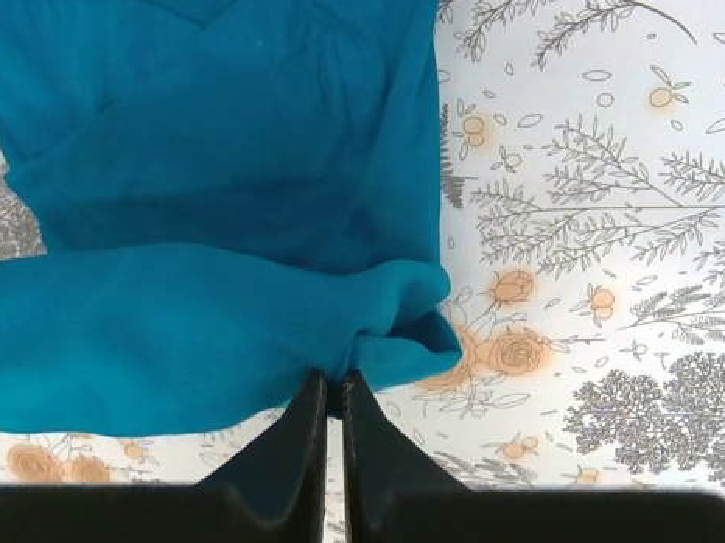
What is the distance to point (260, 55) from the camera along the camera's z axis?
0.266m

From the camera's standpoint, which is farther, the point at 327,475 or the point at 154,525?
the point at 327,475

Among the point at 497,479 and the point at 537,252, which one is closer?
the point at 537,252

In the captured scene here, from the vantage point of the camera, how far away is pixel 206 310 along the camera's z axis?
0.169m

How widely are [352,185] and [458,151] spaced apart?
51 mm

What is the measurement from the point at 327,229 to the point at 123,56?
120mm

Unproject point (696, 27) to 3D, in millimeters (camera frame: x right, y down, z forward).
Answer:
(134, -98, 254)

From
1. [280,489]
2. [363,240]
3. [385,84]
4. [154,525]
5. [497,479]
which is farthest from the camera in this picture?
[497,479]

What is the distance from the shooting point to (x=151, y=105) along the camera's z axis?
0.280 m

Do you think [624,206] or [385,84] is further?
[624,206]

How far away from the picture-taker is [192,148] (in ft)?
0.935

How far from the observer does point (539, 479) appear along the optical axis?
361 millimetres

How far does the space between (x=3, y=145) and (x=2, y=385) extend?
0.159m

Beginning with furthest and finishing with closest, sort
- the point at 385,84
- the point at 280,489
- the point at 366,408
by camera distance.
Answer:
the point at 385,84 → the point at 366,408 → the point at 280,489

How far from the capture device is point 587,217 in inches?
11.47

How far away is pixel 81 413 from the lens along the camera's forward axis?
0.598ft

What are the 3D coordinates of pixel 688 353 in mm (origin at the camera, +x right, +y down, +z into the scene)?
(167, 42, 316)

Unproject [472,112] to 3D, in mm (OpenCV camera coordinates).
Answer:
(49, -70, 277)

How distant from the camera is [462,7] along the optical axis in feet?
0.852

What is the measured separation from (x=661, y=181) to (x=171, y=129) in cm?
22.4

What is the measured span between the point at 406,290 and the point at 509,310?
9.6cm

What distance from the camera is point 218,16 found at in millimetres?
264

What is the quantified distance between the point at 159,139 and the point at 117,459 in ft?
0.741
